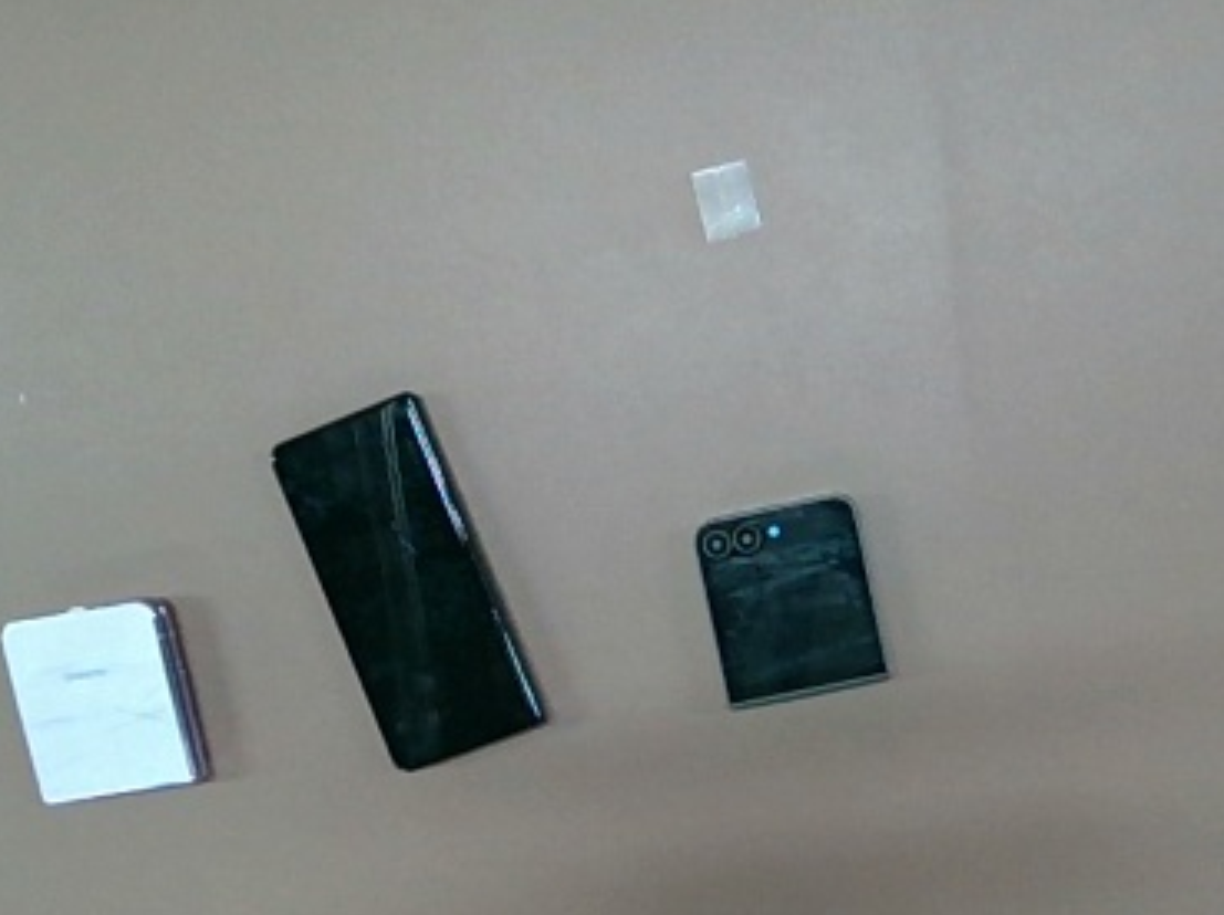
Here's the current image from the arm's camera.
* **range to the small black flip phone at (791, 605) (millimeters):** 567
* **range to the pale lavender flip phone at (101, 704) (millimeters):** 577
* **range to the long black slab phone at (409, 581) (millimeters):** 572
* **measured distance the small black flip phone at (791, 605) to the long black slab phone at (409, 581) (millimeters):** 170
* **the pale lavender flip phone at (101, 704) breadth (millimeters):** 79
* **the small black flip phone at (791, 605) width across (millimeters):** 70
